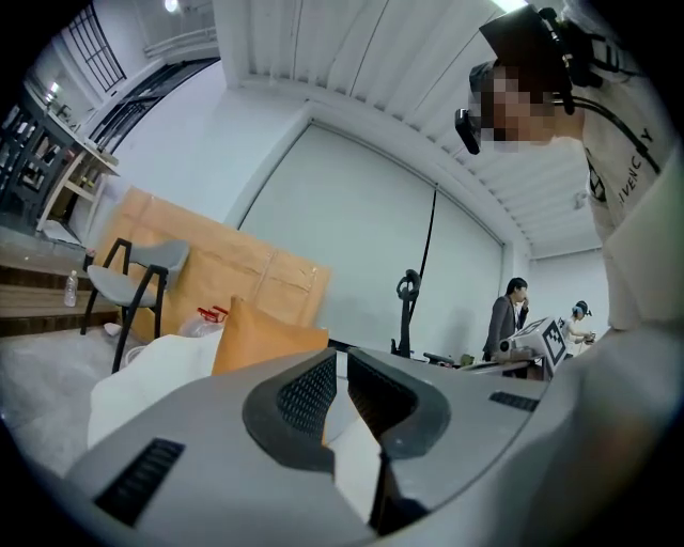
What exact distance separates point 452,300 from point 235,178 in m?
2.420

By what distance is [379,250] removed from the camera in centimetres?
144.9

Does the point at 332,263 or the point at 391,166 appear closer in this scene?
the point at 332,263

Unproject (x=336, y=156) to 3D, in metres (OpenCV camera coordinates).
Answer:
(-0.045, -1.188, 1.476)

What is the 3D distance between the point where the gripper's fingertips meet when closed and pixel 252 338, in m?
0.385

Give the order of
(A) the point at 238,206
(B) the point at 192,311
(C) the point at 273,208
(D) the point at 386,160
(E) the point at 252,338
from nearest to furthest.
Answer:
1. (E) the point at 252,338
2. (B) the point at 192,311
3. (A) the point at 238,206
4. (C) the point at 273,208
5. (D) the point at 386,160

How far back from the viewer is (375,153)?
1.605 metres

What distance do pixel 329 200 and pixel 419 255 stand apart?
104.3cm

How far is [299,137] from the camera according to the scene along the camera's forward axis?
1.413m

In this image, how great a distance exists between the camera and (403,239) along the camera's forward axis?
152.8 centimetres

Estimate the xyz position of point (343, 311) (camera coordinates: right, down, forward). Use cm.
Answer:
(2.6, 34.0, 130.3)

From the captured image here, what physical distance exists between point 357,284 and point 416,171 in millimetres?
1578

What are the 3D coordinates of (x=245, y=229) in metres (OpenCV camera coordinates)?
(-0.784, -0.340, 1.196)

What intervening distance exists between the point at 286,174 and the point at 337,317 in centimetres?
136.6

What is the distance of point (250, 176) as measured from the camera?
1054 mm

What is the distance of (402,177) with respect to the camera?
1.642 meters

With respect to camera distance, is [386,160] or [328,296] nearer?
[328,296]

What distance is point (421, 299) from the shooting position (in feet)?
4.910

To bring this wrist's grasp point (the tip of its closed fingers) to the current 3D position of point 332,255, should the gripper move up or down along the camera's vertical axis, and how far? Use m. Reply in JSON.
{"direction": "up", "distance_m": 0.175}

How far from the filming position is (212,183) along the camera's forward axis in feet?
3.198

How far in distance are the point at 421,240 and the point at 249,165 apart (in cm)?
175.6

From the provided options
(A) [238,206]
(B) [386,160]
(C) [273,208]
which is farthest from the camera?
(B) [386,160]

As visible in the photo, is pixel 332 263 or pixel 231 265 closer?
pixel 231 265

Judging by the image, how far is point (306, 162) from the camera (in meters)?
1.390

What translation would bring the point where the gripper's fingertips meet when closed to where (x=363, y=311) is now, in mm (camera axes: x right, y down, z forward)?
(192, 299, 1233)

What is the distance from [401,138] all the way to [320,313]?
1.995m

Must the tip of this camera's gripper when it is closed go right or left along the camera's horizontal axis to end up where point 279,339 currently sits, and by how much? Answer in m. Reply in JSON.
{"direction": "left", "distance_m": 0.181}
